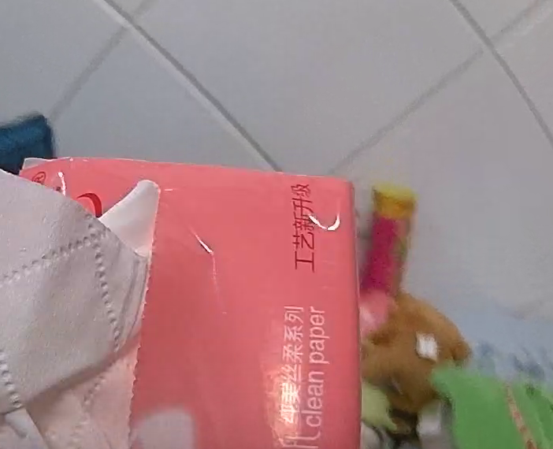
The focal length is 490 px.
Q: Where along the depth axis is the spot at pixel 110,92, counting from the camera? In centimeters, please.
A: About 80.2 centimeters.
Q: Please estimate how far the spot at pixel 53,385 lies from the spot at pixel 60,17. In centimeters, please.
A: About 86.9 centimeters.
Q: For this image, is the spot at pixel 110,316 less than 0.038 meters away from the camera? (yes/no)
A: No.
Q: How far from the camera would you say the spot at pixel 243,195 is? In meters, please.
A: About 0.115 meters.
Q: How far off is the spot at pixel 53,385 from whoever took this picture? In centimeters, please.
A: About 7.4 centimeters.
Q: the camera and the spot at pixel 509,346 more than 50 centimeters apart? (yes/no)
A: Yes.
